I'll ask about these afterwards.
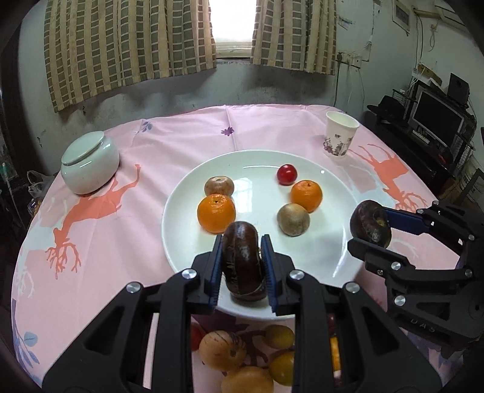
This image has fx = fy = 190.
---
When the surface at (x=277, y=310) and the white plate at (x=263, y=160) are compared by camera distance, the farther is the white plate at (x=263, y=160).
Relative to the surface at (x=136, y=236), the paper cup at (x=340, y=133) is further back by 8.8 cm.
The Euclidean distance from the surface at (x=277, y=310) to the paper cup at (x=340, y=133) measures 33.3 cm.
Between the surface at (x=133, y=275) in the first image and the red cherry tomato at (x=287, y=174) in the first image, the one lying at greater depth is the red cherry tomato at (x=287, y=174) in the first image.
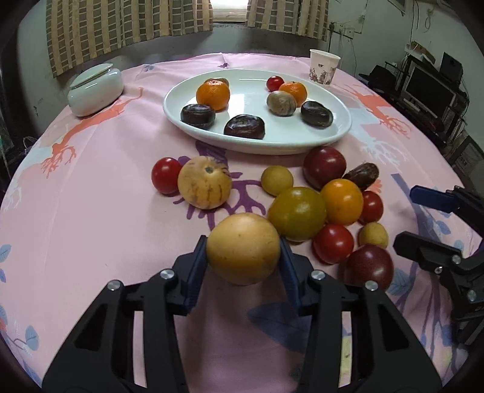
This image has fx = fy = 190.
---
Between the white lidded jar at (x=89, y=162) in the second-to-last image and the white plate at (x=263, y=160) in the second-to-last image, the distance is 30.9 cm.
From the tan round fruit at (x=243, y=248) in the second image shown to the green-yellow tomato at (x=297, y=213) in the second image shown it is 4.2 cm.
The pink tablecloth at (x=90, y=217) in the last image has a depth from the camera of 13.1 cm.
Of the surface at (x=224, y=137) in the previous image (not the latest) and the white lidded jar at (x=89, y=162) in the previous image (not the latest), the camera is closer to the white lidded jar at (x=89, y=162) in the previous image (not the latest).
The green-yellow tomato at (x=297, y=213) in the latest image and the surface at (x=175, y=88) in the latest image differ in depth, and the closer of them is the green-yellow tomato at (x=297, y=213) in the latest image.
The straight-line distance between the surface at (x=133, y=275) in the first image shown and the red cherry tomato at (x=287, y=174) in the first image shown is 25.1 cm.
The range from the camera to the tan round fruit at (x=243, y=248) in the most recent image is 9.6 cm.
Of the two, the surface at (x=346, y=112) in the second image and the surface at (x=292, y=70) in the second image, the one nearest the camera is the surface at (x=346, y=112) in the second image.
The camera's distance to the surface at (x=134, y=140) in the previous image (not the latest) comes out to 38.7 cm.
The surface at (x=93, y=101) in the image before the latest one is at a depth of 66.4 cm.
